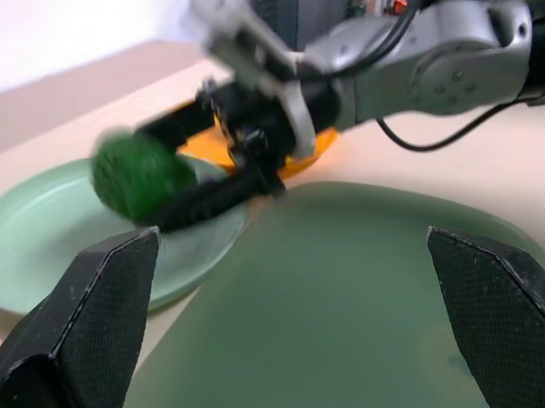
[request] Out of the mint green plate at (33, 245) and the point at (348, 175), which is closer in?
[reply] the mint green plate at (33, 245)
[request] how far between the mint green plate at (33, 245) and the point at (157, 206)
[reply] 124 mm
[request] How far from the camera would you say the point at (219, 315) is?
[reply] 229 mm
[request] Compute the depth of the point at (197, 339) in camera coordinates.
[reply] 215 mm
[request] Distance from camera to the point at (192, 285): does it exceed 490 mm?
[reply] no
[request] So how far away from us is the point at (528, 336) in this picture?
[reply] 67 mm
[request] How far back from the lens is the point at (157, 206)?
[reply] 237 mm
